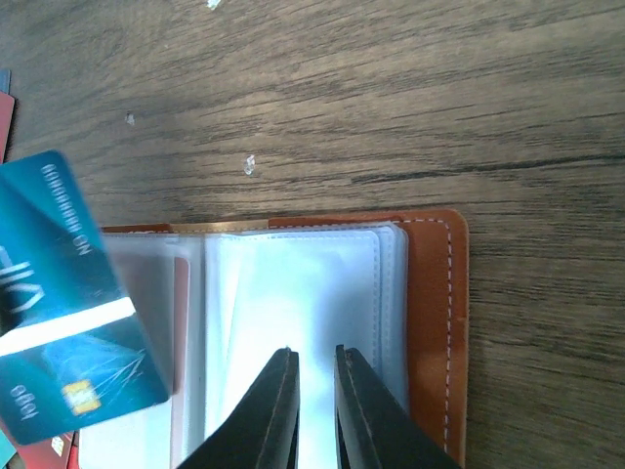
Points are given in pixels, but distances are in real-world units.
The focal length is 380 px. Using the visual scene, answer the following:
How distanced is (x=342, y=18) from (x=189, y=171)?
0.248 ft

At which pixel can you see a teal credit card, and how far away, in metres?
[63,294], 0.114 metres

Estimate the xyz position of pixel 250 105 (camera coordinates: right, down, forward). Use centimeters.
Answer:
(-2.0, -4.4, 12.9)

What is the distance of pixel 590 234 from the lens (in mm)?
77

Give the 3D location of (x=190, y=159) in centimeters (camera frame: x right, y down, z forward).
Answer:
(-4.5, -2.8, 14.4)

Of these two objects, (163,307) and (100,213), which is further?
(100,213)

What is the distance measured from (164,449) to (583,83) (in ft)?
0.539

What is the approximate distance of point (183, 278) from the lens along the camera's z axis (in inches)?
5.09

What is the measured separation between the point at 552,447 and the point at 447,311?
0.034 metres

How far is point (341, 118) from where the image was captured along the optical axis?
0.109 metres

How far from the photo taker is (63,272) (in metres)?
0.113

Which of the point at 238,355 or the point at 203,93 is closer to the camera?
the point at 238,355

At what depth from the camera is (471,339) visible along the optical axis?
0.292ft

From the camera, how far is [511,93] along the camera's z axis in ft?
0.281

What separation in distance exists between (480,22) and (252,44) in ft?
0.241

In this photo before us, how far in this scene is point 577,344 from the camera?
7.8cm

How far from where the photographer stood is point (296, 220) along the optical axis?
11.7 cm
